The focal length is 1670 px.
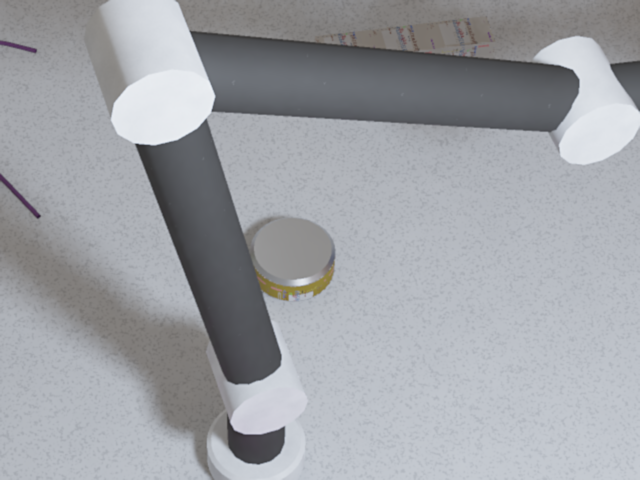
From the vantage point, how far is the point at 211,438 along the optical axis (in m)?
1.516

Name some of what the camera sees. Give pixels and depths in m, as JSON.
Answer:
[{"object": "can", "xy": [293, 259], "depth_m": 1.642}]

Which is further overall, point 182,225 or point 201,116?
point 182,225

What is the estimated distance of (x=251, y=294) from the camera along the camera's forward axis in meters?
1.299

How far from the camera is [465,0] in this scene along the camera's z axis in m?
1.920

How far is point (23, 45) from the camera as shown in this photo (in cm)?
184.7

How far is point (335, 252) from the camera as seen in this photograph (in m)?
1.654

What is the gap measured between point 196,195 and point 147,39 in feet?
0.482

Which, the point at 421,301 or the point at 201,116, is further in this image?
the point at 421,301

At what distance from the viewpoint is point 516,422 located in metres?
1.578

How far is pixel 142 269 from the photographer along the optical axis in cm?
167.2

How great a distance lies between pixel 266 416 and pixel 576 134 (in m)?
0.360

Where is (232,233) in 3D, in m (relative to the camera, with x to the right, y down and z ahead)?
(-0.065, -0.005, 1.231)

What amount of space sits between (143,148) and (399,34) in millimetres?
679

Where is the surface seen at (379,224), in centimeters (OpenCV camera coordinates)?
(6.1, -1.6, 171.7)

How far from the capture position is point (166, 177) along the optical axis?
3.776 feet

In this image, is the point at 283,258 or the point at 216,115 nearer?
the point at 283,258

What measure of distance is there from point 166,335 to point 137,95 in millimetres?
600
